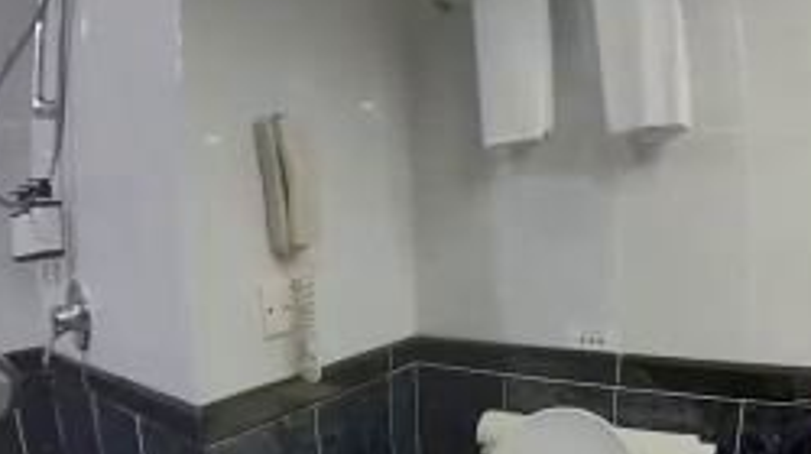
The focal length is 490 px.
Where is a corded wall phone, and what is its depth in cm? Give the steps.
Location: (280, 150)
Edges: (277, 114), (317, 377)
Size in pixels = √((317 - 277)² + (377 - 114)²) = 266 px
True size ≈ 42.0 cm
Distance from the camera = focal length × true size / size in pixels = 490 × 42.0 / 266 = 77.4 cm
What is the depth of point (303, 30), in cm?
79.8
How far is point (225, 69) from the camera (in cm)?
68.1
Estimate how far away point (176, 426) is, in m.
0.713
